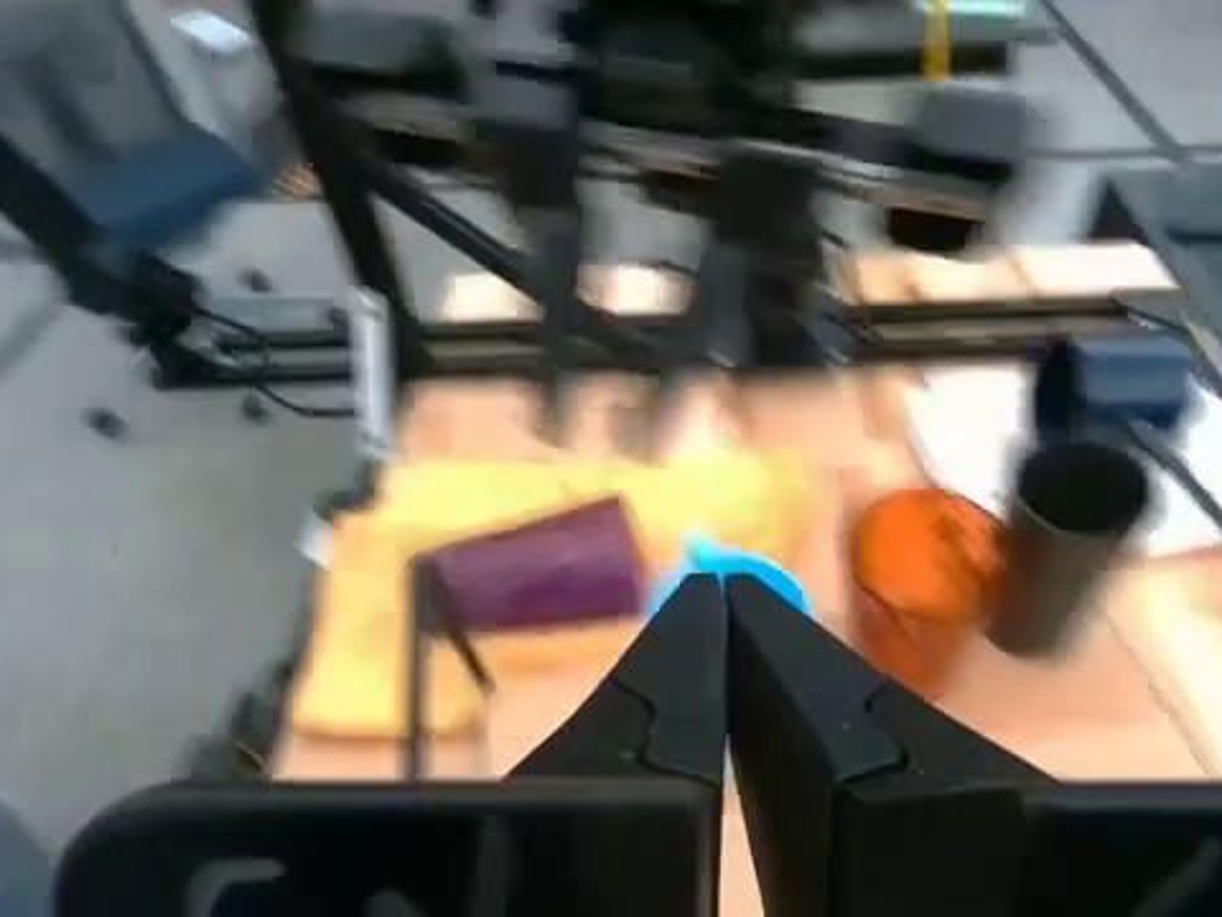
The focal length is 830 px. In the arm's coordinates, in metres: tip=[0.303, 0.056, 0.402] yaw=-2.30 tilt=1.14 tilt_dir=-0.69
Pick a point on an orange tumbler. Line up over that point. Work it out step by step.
Orange tumbler: at (915, 574)
Spot straight below the gripper: below the picture
Error right in the picture ≈ 0.107 m
Error up in the picture ≈ 0.204 m
Picture right, in the arm's axes = (cos(yaw), sin(yaw)) = (cos(-2.30), sin(-2.30)) = (-0.666, -0.746)
Picture up, in the arm's axes = (-sin(yaw), cos(yaw)) = (0.746, -0.666)
Move = error right × picture right + error up × picture up = 0.107 × (-0.666, -0.746) + 0.204 × (0.746, -0.666) = (0.081, -0.216) m
Target = tip + move = (0.303, 0.056) + (0.081, -0.216) = (0.384, -0.160) m
Distance to move = √(0.081² + (-0.216)²) = 0.231 m
Lined up already (within 0.02 m)? 0.231 ≥ 0.02, so no
